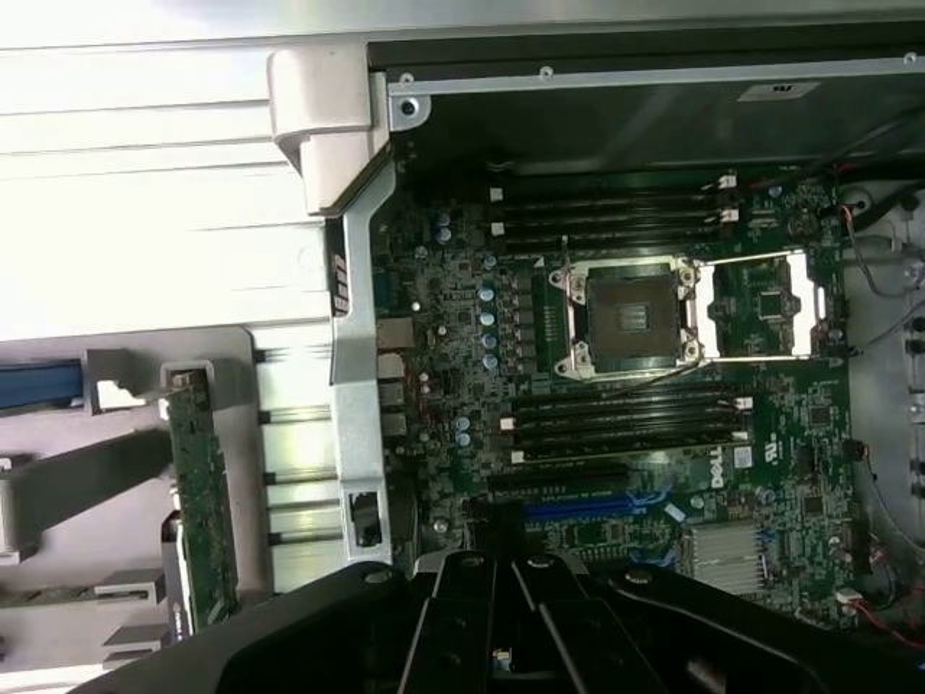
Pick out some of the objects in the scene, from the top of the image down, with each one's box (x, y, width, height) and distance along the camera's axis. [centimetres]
1. green circuit board: [373, 171, 493, 454], 35.2 cm
2. green circuit board: [168, 370, 69, 263], 30.5 cm

